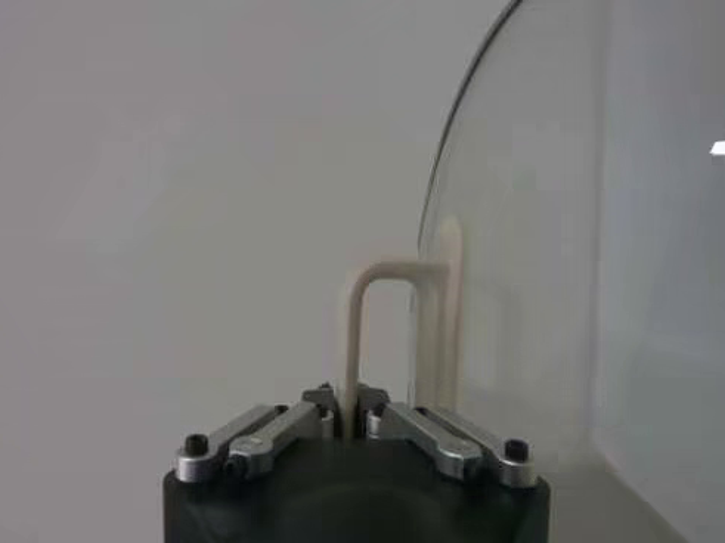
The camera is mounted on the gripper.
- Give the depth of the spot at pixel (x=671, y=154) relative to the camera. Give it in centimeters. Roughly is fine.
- 47 cm
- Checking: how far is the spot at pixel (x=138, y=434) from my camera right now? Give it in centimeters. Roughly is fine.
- 64 cm
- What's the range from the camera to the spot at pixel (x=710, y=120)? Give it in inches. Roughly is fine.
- 16 in
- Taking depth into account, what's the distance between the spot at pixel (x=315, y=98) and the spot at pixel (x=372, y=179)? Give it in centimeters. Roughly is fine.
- 12 cm
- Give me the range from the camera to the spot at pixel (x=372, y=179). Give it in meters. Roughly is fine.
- 0.59 m
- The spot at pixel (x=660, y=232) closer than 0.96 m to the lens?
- Yes
